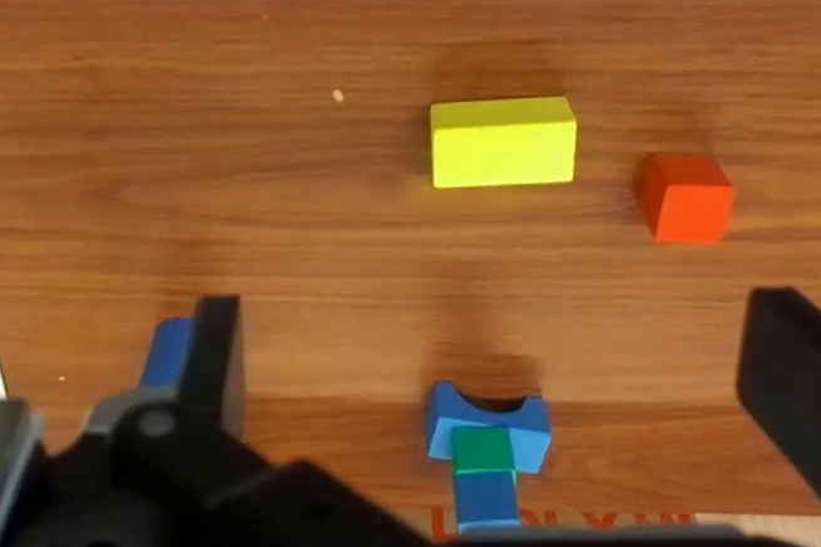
What gripper opening do I need for the red-orange cube at (688, 199)? Measure in metres. Roughly is fine. Number only.
0.04

please estimate depth for the red-orange cube at (688, 199)
Measure in metres. Roughly is fine. Number only.
0.40

